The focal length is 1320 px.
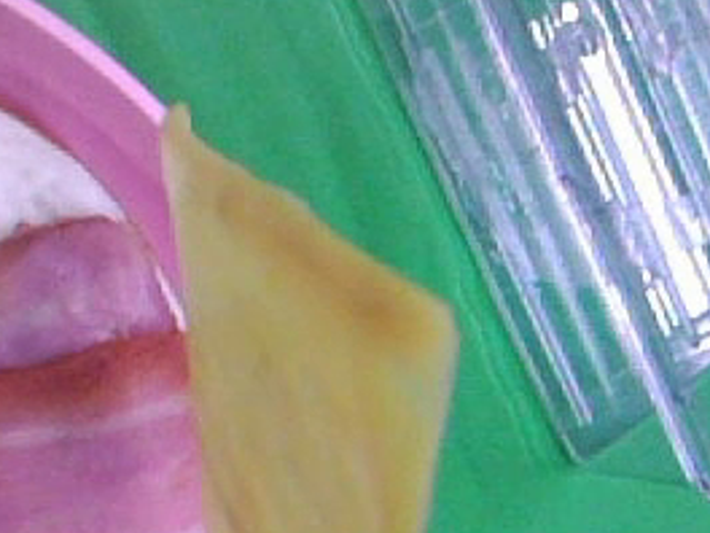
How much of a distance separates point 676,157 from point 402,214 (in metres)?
0.09

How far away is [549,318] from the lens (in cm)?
31.9

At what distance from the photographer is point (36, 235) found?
0.727 feet

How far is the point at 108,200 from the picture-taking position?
23.6 cm

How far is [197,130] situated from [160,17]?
24 mm

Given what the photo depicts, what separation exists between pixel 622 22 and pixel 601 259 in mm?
101

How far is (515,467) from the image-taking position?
31.0 cm

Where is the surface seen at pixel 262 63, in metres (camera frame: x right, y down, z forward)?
(-0.020, -0.043, 0.287)

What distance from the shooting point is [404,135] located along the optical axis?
1.001 feet

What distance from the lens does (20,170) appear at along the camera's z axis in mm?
227

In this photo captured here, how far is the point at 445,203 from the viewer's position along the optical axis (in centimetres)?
30.9

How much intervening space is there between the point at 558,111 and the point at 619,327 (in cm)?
4.6

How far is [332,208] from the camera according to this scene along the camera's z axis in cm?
29.1

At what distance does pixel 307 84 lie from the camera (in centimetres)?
29.2

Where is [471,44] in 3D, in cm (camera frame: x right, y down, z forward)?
(2.7, -5.0, 30.5)

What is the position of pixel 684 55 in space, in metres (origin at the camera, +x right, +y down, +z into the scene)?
(0.089, -0.057, 0.361)

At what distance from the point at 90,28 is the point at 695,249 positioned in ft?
0.57
